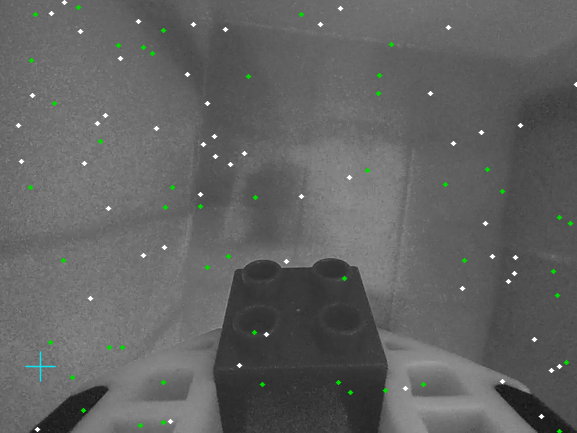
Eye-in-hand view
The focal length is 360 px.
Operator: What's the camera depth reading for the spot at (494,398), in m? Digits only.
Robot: 0.058
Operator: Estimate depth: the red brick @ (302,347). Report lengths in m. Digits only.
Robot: 0.070
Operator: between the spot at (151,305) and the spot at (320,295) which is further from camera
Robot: spot at (151,305)
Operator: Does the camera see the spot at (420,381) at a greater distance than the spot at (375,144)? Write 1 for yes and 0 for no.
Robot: 0
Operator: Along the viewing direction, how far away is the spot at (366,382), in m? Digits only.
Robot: 0.064
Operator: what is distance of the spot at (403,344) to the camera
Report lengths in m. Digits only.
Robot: 0.079
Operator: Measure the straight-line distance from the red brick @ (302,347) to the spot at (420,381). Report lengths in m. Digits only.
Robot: 0.025
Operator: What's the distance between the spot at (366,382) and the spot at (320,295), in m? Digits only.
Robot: 0.023
